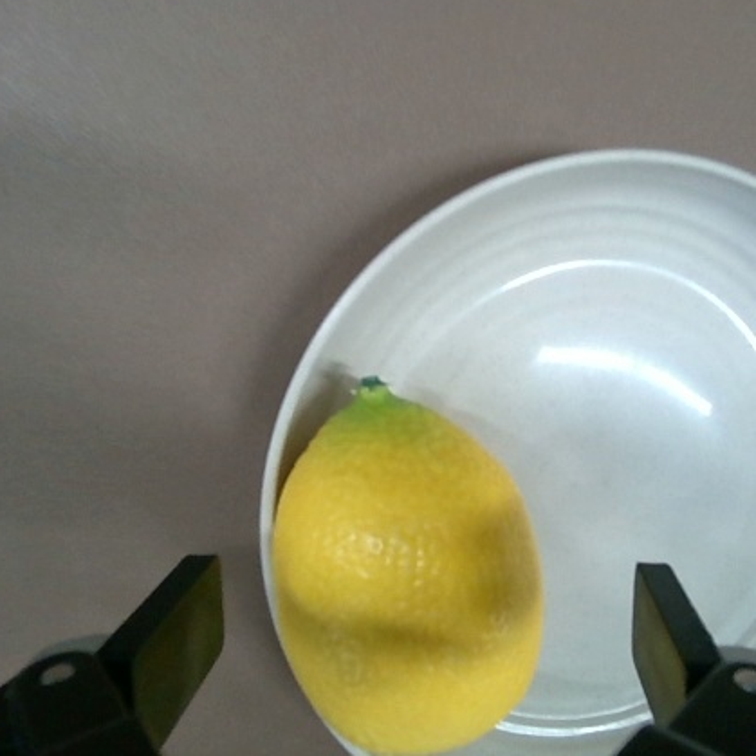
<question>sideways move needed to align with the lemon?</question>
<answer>0.3 centimetres left</answer>
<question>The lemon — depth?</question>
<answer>14.5 centimetres</answer>
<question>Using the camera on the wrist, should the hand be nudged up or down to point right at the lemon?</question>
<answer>up</answer>
